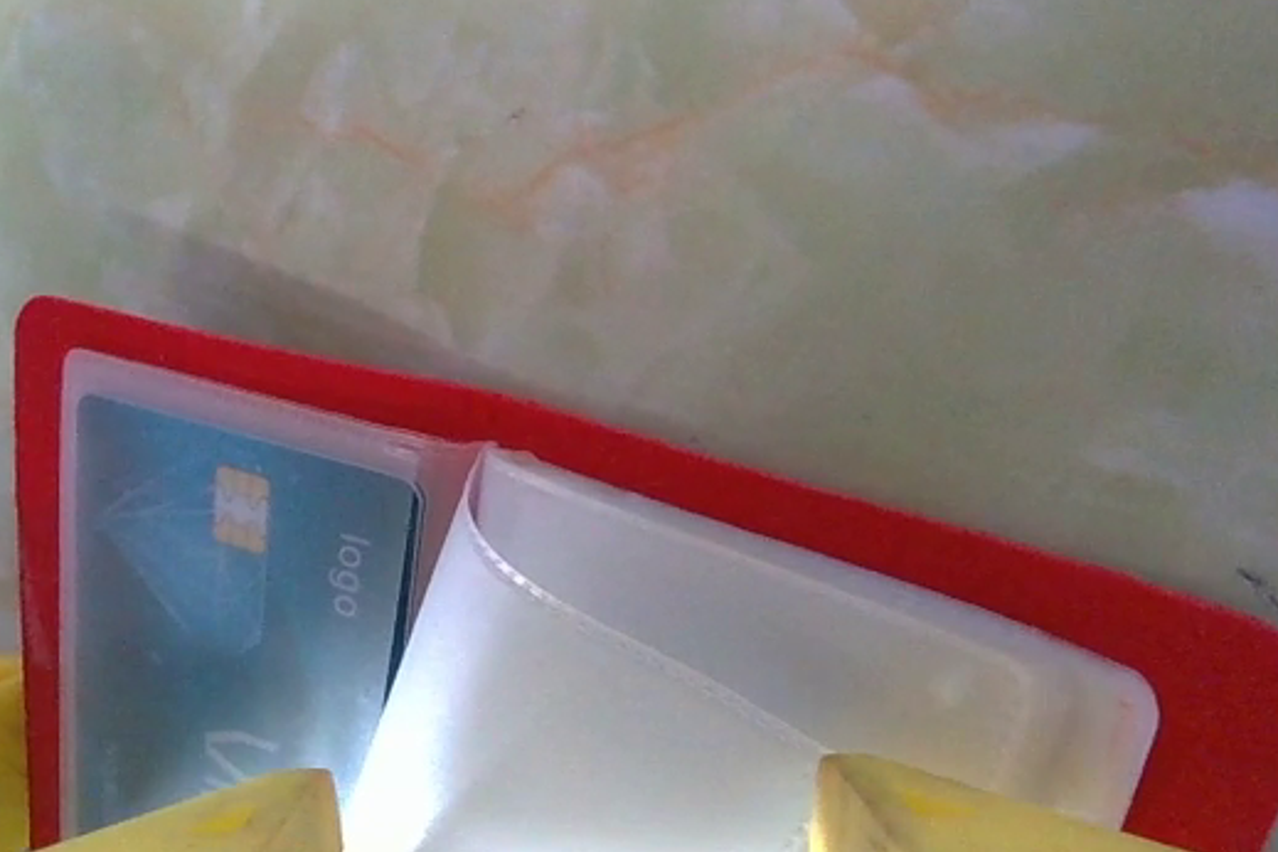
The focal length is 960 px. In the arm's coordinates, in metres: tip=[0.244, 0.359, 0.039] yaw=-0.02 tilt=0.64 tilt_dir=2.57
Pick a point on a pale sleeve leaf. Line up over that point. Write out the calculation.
Pale sleeve leaf: pixel (577, 803)
Going straight down, the gripper lands at: (644, 755)
Error right in the picture ≈ -0.009 m
Error up in the picture ≈ -0.008 m
Picture right, in the arm's axes = (cos(yaw), sin(yaw)) = (cos(-0.02), sin(-0.02)) = (1.000, -0.020)
Picture up, in the arm's axes = (-sin(yaw), cos(yaw)) = (0.020, 1.000)
Move = error right × picture right + error up × picture up = -0.009 × (1.000, -0.020) + (-0.008) × (0.020, 1.000) = (-0.009, -0.008) m
Target = tip + move = (0.244, 0.359) + (-0.009, -0.008) = (0.235, 0.351) m
Length of the move = √((-0.009)² + (-0.008)²) = 0.012 m
Lined up before moving (within 0.02 m)? 0.012 < 0.02, so yes
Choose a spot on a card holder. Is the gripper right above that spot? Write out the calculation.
Card holder: pixel (870, 533)
Going straight down, the gripper lands at: (644, 755)
Error right in the picture ≈ 0.021 m
Error up in the picture ≈ 0.025 m
Picture right, in the arm's axes = (cos(yaw), sin(yaw)) = (cos(-0.02), sin(-0.02)) = (1.000, -0.020)
Picture up, in the arm's axes = (-sin(yaw), cos(yaw)) = (0.020, 1.000)
Move = error right × picture right + error up × picture up = 0.021 × (1.000, -0.020) + 0.025 × (0.020, 1.000) = (0.022, 0.025) m
Target = tip + move = (0.244, 0.359) + (0.022, 0.025) = (0.266, 0.384) m
Length of the move = √(0.022² + 0.025²) = 0.033 m
Lined up (within 0.02 m)? 0.033 ≥ 0.02, so no
